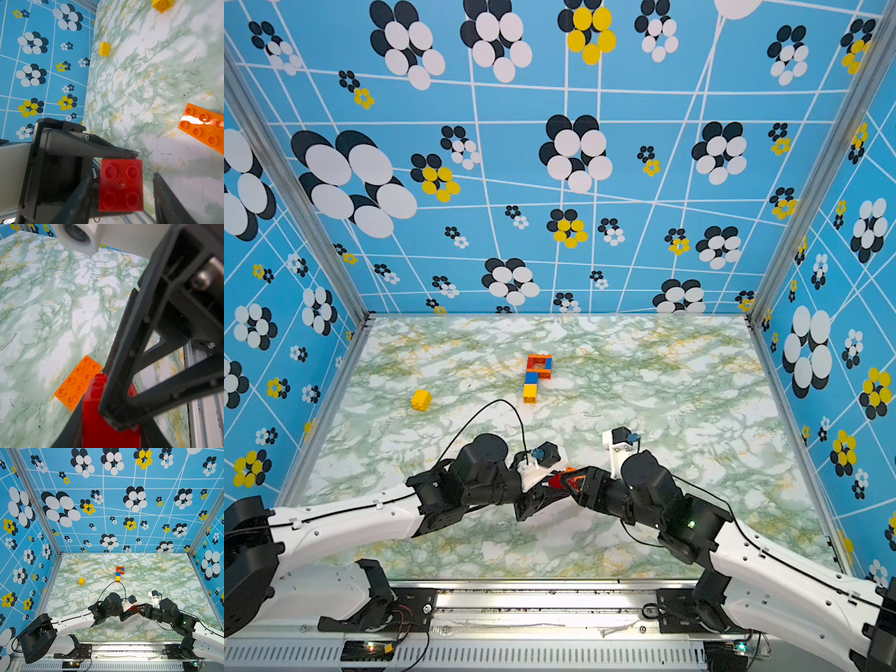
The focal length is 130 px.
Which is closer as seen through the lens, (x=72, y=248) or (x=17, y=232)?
(x=72, y=248)

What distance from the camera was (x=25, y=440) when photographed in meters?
0.179

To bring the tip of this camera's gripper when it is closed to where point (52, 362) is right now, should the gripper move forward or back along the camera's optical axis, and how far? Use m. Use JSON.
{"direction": "forward", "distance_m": 0.141}

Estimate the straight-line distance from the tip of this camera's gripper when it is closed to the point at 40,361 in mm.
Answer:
192

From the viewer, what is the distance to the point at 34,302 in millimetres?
311

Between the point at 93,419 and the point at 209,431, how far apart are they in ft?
0.770

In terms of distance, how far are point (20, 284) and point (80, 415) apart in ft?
1.334

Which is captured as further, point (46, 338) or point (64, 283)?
point (64, 283)

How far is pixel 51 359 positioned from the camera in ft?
0.788

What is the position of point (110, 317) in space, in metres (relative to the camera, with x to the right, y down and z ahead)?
(-0.003, -0.045, 0.310)

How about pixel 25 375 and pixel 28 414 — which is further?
pixel 25 375

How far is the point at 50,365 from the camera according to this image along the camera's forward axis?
235 mm

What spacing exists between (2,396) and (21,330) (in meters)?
0.124

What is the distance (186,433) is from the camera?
0.669 ft

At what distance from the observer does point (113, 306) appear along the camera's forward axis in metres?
0.329

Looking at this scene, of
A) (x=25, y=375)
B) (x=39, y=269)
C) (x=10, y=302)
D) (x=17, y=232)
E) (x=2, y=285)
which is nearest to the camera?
(x=25, y=375)

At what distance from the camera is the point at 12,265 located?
15.08 inches

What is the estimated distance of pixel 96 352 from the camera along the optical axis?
0.845ft

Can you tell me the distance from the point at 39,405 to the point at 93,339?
14.2cm

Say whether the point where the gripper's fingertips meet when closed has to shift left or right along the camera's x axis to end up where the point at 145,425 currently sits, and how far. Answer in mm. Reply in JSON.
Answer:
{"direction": "right", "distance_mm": 20}

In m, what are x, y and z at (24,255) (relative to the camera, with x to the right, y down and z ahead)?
(-0.310, -0.267, 0.421)

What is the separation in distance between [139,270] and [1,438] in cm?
49.8

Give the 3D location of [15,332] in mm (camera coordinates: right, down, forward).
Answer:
(-208, -8, 264)

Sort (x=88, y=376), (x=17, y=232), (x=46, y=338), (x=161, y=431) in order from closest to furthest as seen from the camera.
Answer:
(x=161, y=431)
(x=88, y=376)
(x=46, y=338)
(x=17, y=232)

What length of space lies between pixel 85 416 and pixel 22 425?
187 mm

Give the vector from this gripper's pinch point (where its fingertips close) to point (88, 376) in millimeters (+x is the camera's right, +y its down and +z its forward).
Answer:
(-31, 7, 78)

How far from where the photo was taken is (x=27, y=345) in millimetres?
251
